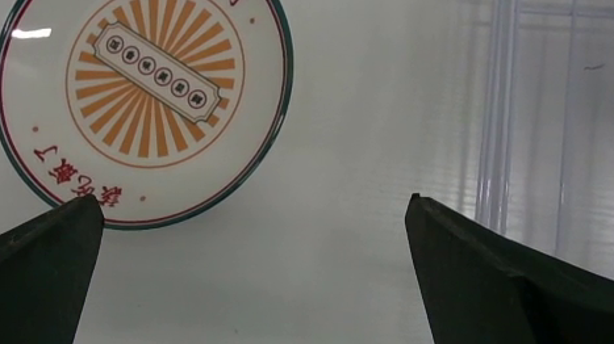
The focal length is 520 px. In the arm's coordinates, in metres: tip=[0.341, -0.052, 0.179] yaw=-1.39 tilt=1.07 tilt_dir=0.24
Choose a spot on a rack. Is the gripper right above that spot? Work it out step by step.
Rack: at (587, 183)
Spot straight below the gripper: (297, 229)
Gap right in the picture ≈ 0.169 m
Gap up in the picture ≈ 0.023 m
Picture right, in the arm's axes = (cos(yaw), sin(yaw)) = (cos(-1.39), sin(-1.39)) = (0.180, -0.984)
Picture up, in the arm's axes = (-sin(yaw), cos(yaw)) = (0.984, 0.180)
Move = gap right × picture right + gap up × picture up = 0.169 × (0.180, -0.984) + 0.023 × (0.984, 0.180) = (0.053, -0.162) m
Goal = tip + move = (0.341, -0.052) + (0.053, -0.162) = (0.394, -0.214) m
Distance to move = √(0.053² + (-0.162)²) = 0.170 m
Lined up (within 0.02 m)? 0.170 ≥ 0.02, so no
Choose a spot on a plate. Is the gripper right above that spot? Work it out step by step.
Plate: at (142, 71)
Spot straight below the gripper: (297, 229)
Gap right in the picture ≈ -0.100 m
Gap up in the picture ≈ 0.106 m
Picture right, in the arm's axes = (cos(yaw), sin(yaw)) = (cos(-1.39), sin(-1.39)) = (0.180, -0.984)
Picture up, in the arm's axes = (-sin(yaw), cos(yaw)) = (0.984, 0.180)
Move = gap right × picture right + gap up × picture up = -0.100 × (0.180, -0.984) + 0.106 × (0.984, 0.180) = (0.086, 0.117) m
Goal = tip + move = (0.341, -0.052) + (0.086, 0.117) = (0.427, 0.065) m
Distance to move = √(0.086² + 0.117²) = 0.145 m
Lined up (within 0.02 m)? 0.145 ≥ 0.02, so no
